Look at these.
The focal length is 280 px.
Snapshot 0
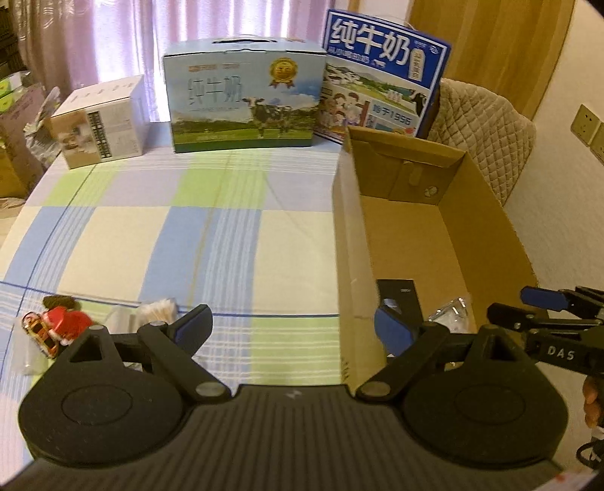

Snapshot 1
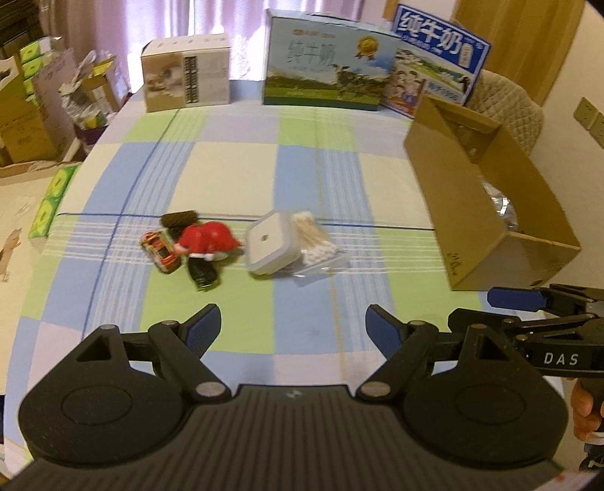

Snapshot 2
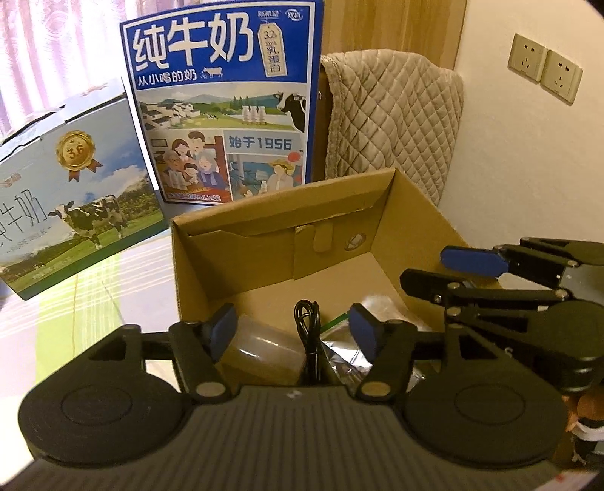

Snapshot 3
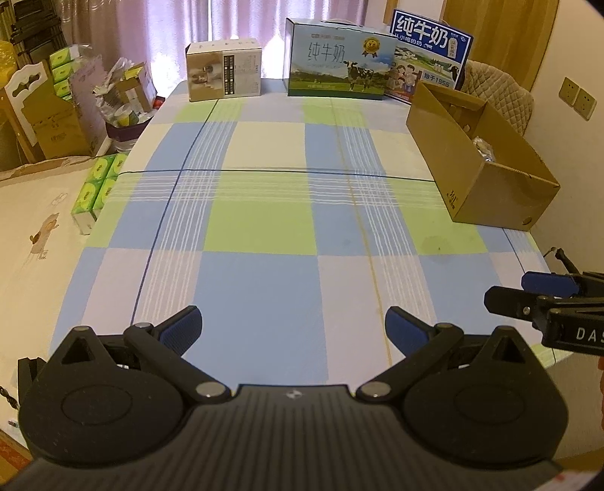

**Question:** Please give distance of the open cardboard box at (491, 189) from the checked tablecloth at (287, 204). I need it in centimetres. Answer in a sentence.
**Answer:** A string stretched from the open cardboard box at (491, 189) to the checked tablecloth at (287, 204) would measure 32.6 cm.

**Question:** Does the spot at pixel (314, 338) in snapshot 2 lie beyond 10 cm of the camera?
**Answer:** yes

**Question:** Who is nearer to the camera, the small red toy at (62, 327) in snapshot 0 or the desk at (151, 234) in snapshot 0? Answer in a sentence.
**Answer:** Looking at the small red toy at (62, 327) in snapshot 0 and the desk at (151, 234) in snapshot 0, the camera sits closer to the small red toy.

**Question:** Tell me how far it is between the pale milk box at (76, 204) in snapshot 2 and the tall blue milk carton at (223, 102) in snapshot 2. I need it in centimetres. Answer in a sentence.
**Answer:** The 3D distance between the pale milk box at (76, 204) in snapshot 2 and the tall blue milk carton at (223, 102) in snapshot 2 comes to 20.8 cm.

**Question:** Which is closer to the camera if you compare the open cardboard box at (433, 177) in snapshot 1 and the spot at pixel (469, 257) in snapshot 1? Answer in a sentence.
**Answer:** Of the open cardboard box at (433, 177) in snapshot 1 and the spot at pixel (469, 257) in snapshot 1, the lower depth value goes to the spot at pixel (469, 257) in snapshot 1.

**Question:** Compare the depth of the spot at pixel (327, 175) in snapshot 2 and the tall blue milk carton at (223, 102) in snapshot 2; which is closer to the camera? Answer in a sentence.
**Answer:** From the camera's viewpoint, the closer of the spot at pixel (327, 175) in snapshot 2 and the tall blue milk carton at (223, 102) in snapshot 2 is the tall blue milk carton at (223, 102) in snapshot 2.

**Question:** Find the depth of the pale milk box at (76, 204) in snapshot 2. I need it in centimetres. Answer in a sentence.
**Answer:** The depth at the pale milk box at (76, 204) in snapshot 2 is 25.4 cm.

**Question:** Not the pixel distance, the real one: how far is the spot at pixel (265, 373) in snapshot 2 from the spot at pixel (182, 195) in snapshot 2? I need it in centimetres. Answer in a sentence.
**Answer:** Taking depth into account, the spot at pixel (265, 373) in snapshot 2 and the spot at pixel (182, 195) in snapshot 2 are 27.8 cm apart.

